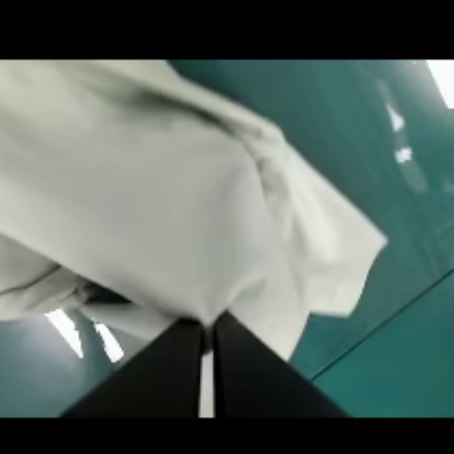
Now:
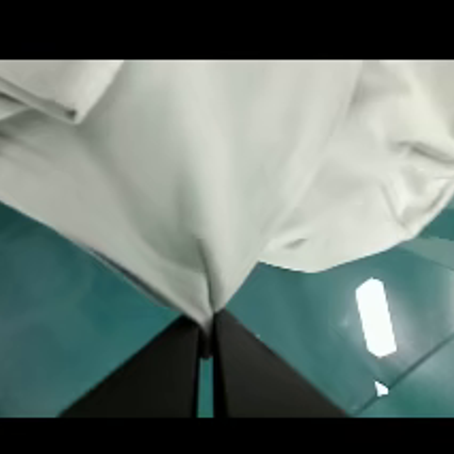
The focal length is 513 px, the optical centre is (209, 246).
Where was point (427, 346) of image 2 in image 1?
out of view
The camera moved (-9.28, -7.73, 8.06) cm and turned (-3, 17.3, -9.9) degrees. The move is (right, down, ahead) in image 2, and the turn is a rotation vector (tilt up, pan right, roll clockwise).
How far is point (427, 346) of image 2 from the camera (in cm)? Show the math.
In image 1: out of view, so can't triangulate
Depth by eye ≈ 40.9 cm
